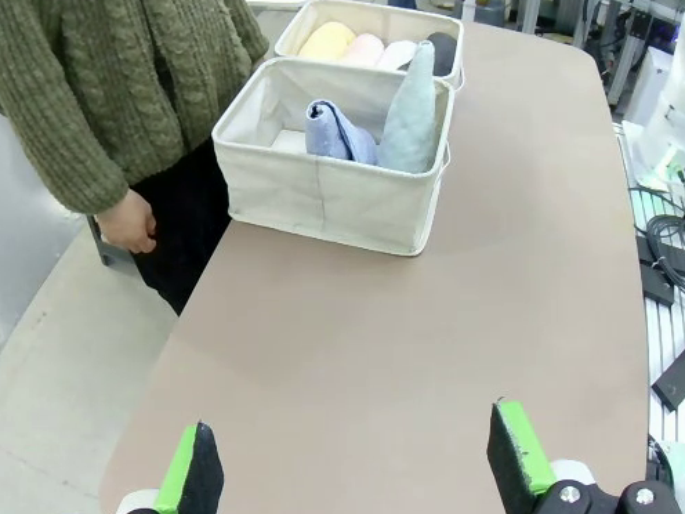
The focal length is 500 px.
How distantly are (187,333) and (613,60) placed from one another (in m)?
2.929

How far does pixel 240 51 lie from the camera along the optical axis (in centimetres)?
76.1

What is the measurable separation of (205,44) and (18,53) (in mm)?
279

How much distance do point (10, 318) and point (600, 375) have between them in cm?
186.0

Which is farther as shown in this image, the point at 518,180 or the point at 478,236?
the point at 518,180

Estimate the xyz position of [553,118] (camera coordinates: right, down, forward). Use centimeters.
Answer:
(39.6, -26.1, 86.1)

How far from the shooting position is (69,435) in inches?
51.49

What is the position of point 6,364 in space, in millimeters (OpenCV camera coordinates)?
(-1169, 365, 1443)

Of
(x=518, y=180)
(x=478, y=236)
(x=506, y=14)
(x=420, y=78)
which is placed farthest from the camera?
(x=506, y=14)

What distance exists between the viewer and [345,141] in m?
0.643

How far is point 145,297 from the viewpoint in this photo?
5.362ft

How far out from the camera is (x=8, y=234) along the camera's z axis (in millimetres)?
1832

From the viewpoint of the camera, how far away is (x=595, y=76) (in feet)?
3.202

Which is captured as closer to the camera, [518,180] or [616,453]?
[616,453]

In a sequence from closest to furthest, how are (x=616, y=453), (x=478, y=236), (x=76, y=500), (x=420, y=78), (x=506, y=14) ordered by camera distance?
1. (x=616, y=453)
2. (x=420, y=78)
3. (x=478, y=236)
4. (x=76, y=500)
5. (x=506, y=14)

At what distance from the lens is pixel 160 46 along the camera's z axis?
59.6cm

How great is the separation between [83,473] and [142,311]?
23.04 inches

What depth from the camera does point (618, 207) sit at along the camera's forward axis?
725 mm

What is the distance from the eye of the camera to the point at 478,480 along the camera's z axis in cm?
47.9

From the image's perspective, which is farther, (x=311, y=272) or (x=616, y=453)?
(x=311, y=272)

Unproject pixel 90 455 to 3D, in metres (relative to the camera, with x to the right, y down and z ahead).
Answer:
(-0.744, 0.588, 1.276)

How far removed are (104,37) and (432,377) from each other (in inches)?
22.27

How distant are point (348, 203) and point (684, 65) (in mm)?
803
